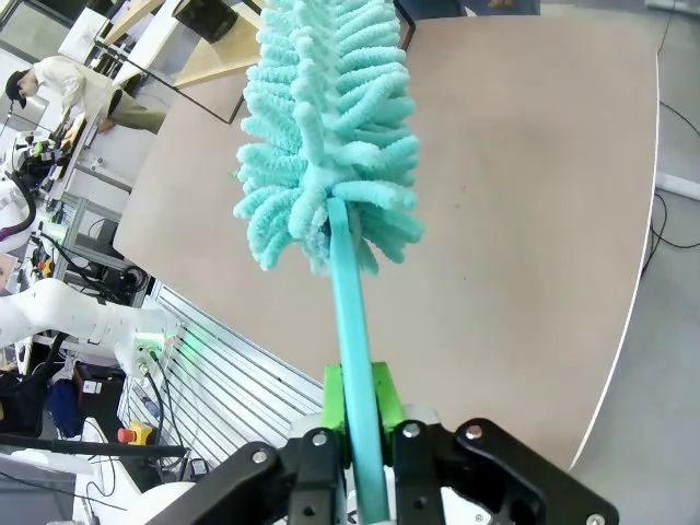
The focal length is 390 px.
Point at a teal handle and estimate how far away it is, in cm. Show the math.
Position in the image: (358, 385)
Opposite edges: (341, 362), (370, 358)
Apparent size = √((370 − 341)² + (362 − 358)²) = 29 px
Actual size ≈ 1.0 cm
Depth = focal length × actual size ÷ apparent size = 390 × 1.0 ÷ 29 = 13.4 cm
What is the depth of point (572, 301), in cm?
35.1
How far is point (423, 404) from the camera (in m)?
0.409
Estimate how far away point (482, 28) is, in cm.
49.6
